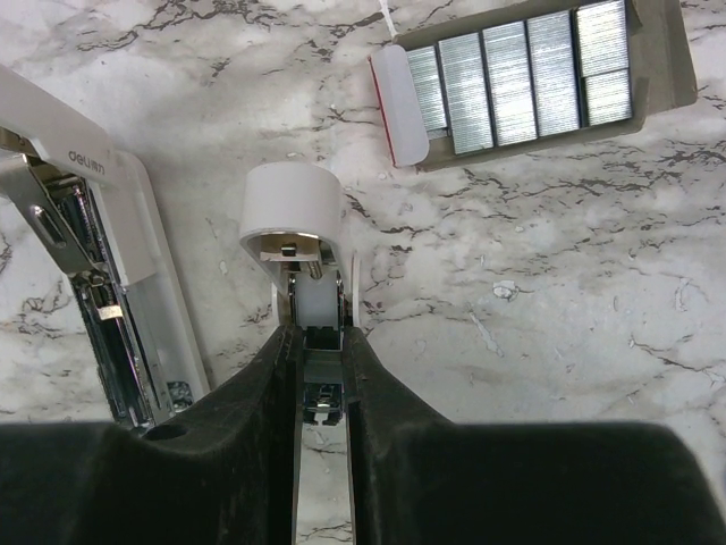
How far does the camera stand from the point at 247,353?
0.182 metres

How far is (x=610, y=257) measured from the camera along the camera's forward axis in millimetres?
169

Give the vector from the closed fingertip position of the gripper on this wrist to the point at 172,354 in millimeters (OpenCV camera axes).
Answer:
(-56, 10, 24)

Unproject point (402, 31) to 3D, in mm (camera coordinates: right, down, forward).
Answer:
(12, -76, 155)

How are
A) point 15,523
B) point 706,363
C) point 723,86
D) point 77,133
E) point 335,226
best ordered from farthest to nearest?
point 706,363 → point 723,86 → point 77,133 → point 335,226 → point 15,523

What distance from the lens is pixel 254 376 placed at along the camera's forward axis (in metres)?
0.101

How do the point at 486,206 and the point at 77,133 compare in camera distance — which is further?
the point at 486,206

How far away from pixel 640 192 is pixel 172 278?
0.523 feet

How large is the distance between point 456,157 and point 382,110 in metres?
0.029

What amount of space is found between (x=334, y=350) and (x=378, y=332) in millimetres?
27

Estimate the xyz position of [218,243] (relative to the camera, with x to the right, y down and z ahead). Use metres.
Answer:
(-0.052, -0.010, 0.173)

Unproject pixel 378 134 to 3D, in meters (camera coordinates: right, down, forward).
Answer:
(0.005, -0.045, 0.162)

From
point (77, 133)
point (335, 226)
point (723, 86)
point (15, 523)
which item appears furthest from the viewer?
point (723, 86)

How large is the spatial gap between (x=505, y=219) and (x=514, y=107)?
0.036m

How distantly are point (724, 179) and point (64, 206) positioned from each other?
0.666 ft

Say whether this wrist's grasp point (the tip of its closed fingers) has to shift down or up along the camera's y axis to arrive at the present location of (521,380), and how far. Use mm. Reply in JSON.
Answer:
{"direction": "down", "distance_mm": 19}

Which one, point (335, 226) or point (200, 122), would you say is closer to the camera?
point (335, 226)

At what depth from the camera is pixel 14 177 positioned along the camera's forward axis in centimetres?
12.4

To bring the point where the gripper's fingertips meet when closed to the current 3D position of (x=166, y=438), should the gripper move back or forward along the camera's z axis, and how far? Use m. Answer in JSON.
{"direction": "back", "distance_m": 0.082}

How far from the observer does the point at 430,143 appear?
6.34 inches

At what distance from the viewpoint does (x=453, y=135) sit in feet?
0.510

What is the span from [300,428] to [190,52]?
0.405ft

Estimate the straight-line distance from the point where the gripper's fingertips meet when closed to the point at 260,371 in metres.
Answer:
0.046

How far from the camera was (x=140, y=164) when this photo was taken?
16.3 centimetres

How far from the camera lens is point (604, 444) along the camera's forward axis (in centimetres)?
3.3

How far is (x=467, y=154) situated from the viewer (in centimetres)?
15.9
